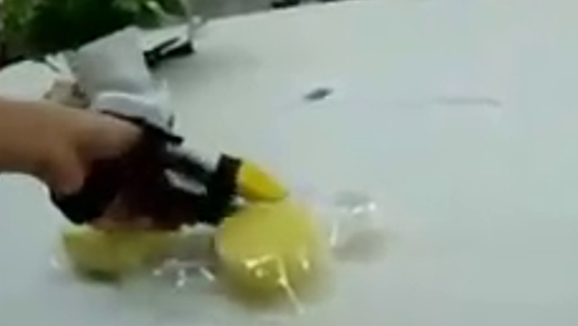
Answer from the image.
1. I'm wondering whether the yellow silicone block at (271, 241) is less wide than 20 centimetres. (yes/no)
yes
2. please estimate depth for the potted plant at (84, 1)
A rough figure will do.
Estimated at 87 centimetres.
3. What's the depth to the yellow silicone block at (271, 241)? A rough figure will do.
39 centimetres, roughly.
